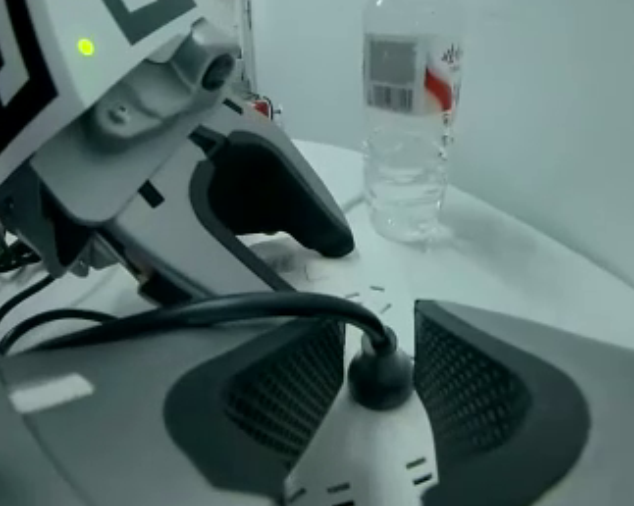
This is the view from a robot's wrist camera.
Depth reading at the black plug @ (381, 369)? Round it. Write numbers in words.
twelve centimetres

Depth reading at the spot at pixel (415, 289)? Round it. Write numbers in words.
nineteen centimetres

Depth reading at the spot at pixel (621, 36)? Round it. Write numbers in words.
nine centimetres

